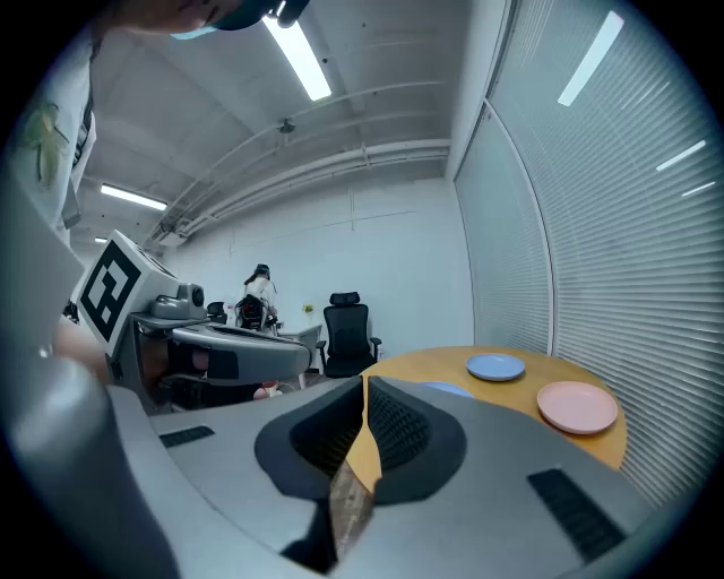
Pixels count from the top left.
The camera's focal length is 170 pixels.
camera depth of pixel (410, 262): 2.27 meters
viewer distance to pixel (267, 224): 2.88 meters
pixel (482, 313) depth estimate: 1.63 meters
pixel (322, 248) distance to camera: 2.58 meters
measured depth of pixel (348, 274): 2.46 meters
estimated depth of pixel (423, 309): 2.18 meters
